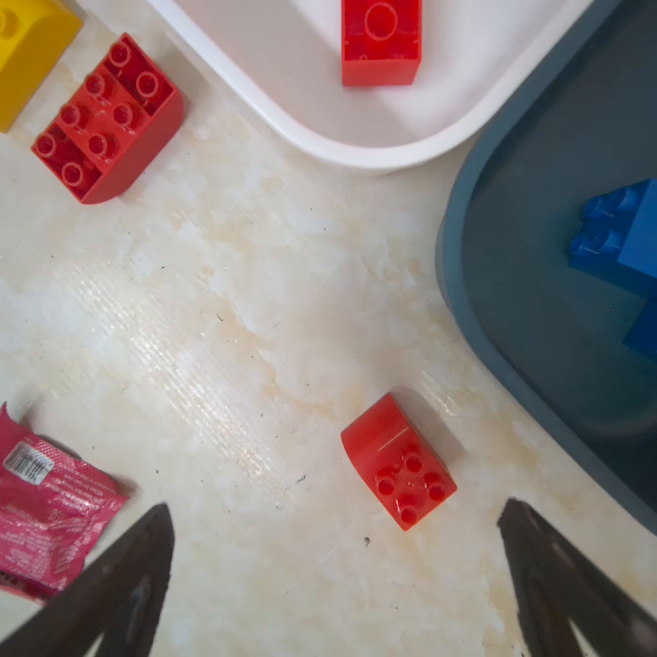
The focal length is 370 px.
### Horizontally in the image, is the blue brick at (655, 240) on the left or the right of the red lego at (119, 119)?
Right.

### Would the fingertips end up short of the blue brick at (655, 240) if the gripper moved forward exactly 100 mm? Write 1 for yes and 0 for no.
0

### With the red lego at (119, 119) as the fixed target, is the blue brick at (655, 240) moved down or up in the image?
Up.

